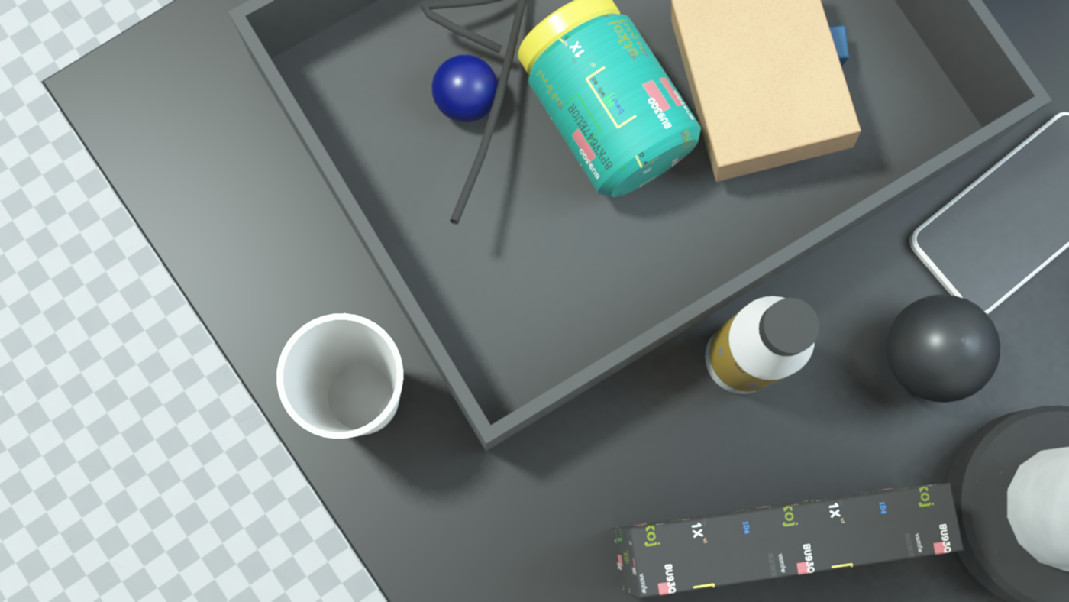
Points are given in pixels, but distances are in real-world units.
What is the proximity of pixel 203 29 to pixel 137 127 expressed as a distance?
0.08m

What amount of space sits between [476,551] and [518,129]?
272 millimetres

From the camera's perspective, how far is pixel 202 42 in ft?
2.61

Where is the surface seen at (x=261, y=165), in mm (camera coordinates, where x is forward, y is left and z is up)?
(781, 177, 88)

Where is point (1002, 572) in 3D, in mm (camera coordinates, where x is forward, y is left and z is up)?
(718, -279, -162)

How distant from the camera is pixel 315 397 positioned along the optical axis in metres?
0.72

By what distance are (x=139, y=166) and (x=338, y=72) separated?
142 mm

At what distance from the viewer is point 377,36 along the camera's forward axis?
79.7 cm

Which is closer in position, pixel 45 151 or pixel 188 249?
pixel 188 249

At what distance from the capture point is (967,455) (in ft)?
2.44

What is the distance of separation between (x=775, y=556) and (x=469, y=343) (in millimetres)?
231

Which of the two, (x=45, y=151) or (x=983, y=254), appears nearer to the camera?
(x=983, y=254)

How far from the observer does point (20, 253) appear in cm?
147.8

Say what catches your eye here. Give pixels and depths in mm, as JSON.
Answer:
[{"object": "box", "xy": [786, 539], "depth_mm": 659}, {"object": "jar", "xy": [608, 95], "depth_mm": 718}]

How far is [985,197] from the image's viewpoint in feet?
2.59

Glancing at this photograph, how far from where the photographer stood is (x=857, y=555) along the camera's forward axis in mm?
659

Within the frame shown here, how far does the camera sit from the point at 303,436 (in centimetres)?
75.1
